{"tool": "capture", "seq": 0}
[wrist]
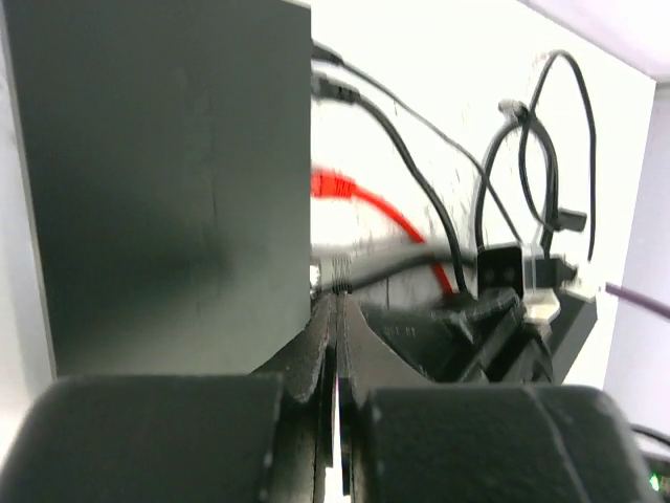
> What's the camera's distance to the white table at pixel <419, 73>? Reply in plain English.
Approximately 24.7 centimeters.
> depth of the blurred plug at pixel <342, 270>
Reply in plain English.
It's about 23.2 centimeters away.
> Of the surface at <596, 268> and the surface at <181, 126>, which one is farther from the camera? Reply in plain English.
The surface at <596, 268>, it's more distant.
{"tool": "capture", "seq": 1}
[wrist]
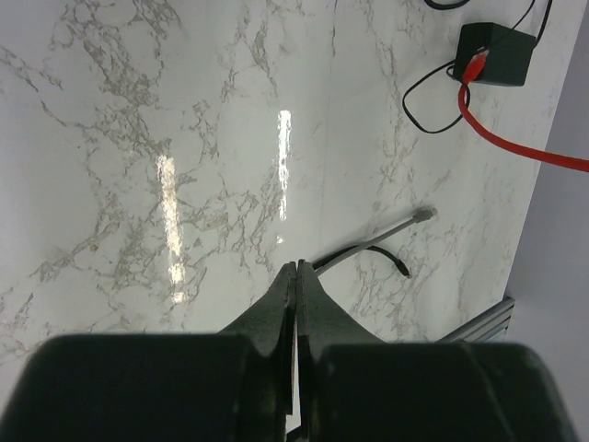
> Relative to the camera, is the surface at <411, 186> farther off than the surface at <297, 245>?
yes
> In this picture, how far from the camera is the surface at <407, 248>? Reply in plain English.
About 47.6 centimeters from the camera.
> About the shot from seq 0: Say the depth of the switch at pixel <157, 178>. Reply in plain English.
It's 13.6 centimeters away.
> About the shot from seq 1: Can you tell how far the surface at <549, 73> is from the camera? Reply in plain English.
Maybe 56.2 centimeters.
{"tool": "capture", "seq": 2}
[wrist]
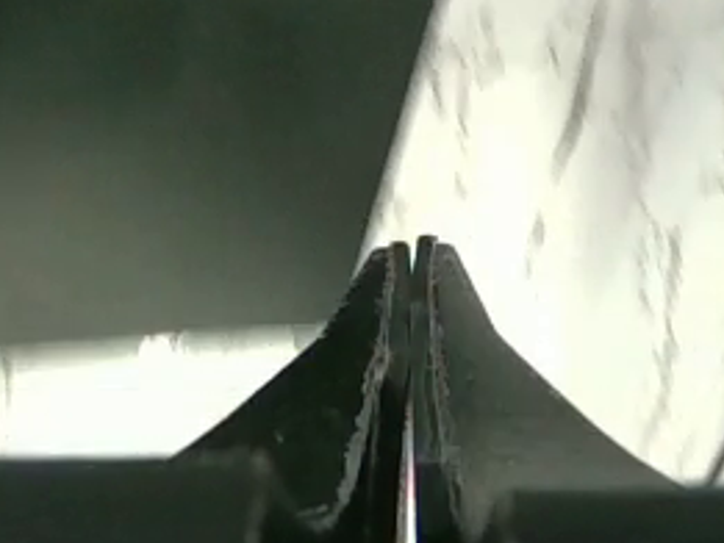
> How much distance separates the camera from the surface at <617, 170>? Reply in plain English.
Approximately 30.9 centimeters.
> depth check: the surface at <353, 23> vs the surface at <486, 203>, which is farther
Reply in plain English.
The surface at <486, 203> is further away.
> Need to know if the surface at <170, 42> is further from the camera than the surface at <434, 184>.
no
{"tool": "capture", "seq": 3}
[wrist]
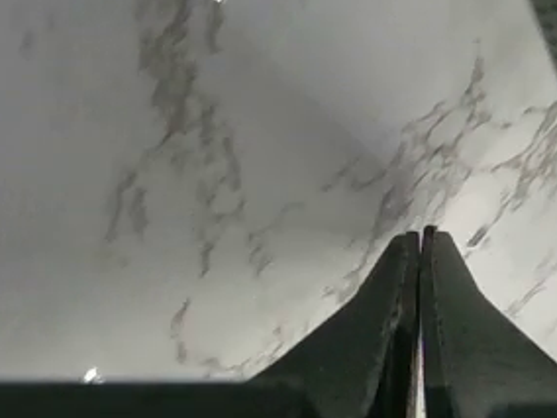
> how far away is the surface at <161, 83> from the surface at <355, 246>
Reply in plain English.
About 6.2 centimeters.
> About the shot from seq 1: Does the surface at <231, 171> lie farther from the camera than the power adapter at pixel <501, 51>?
no
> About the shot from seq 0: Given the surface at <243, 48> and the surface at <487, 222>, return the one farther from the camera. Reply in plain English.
That's the surface at <487, 222>.
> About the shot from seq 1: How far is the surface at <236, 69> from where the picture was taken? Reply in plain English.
Looks like 26.5 centimeters.
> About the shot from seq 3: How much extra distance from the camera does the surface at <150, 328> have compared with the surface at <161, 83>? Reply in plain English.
Just about 3.3 centimeters.
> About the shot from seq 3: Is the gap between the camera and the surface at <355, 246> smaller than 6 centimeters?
no
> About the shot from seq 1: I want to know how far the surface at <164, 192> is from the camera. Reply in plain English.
It's roughly 26.3 centimeters from the lens.
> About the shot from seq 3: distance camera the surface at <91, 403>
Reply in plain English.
Looks like 3.6 centimeters.
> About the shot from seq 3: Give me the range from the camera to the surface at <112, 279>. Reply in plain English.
The surface at <112, 279> sits about 12.1 centimeters away.
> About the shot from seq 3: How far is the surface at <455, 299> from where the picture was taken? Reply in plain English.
Maybe 10.8 centimeters.
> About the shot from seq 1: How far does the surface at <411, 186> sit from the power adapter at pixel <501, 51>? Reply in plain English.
Estimated: 17.6 centimeters.
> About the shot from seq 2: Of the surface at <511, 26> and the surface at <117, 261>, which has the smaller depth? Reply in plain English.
The surface at <117, 261>, I think.
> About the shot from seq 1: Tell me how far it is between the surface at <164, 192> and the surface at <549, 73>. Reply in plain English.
That's roughly 61.6 centimeters.
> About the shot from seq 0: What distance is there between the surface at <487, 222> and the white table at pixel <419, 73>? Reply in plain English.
Looks like 13.5 centimeters.
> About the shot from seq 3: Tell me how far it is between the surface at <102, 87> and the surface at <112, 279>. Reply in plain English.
That's roughly 3.5 centimeters.
